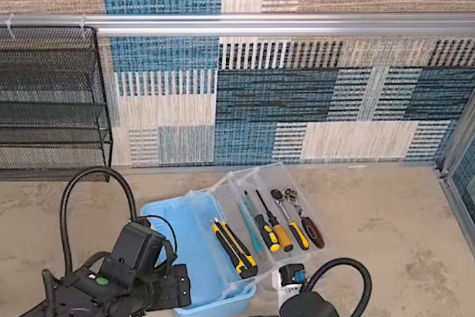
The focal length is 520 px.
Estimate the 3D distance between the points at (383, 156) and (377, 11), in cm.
39.5
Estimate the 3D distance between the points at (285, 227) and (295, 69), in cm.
34.5
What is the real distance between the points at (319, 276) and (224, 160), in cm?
57.3
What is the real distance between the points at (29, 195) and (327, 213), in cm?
67.3
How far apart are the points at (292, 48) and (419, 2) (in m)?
0.240
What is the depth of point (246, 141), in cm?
123.5
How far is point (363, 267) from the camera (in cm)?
69.5
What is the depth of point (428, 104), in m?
1.148
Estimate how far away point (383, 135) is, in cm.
121.7
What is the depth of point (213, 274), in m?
0.960
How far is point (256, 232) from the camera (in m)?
0.956
